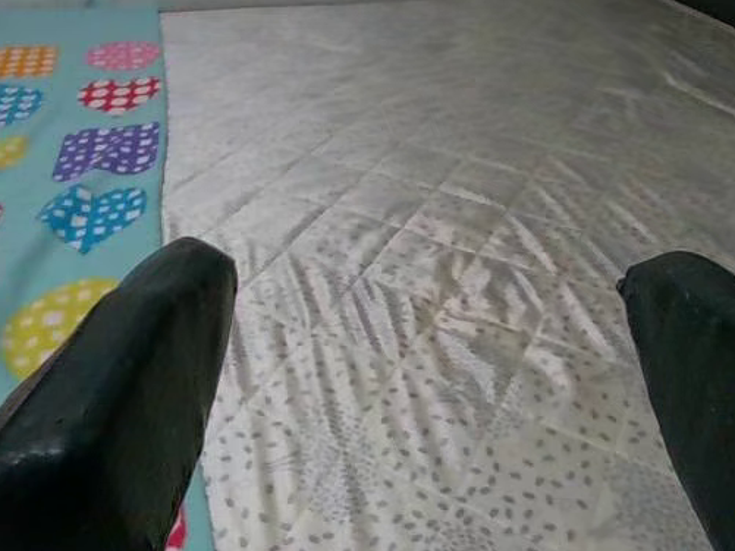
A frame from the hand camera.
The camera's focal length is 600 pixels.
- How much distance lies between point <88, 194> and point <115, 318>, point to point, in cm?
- Approximately 73.7 cm.
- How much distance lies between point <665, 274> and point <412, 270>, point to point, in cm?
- Approximately 55.7 cm.
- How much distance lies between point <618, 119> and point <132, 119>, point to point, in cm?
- Approximately 75.3 cm.
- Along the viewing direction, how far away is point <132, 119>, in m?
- Approximately 0.880 m.
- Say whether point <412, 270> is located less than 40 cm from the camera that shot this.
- No.
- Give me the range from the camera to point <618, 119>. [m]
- Approximately 0.940 m.
